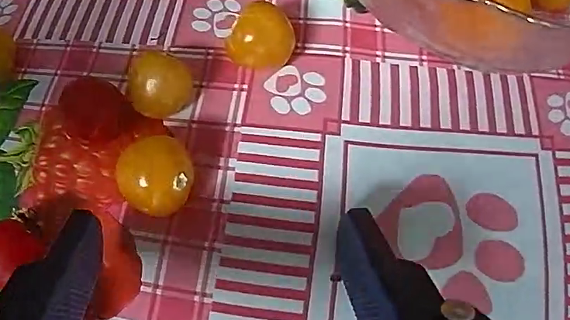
<question>Turning the image 90 degrees clockwise, in which half would the yellow cherry tomato at x=153, y=173 land, bottom or top? Format: JSON</question>
<answer>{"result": "top"}</answer>
<question>In normalised coordinates running from -1 at the left edge to +1 at the right edge, is the yellow cherry tomato at x=153, y=173's horizontal coordinate negative or positive? Format: JSON</question>
<answer>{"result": "negative"}</answer>
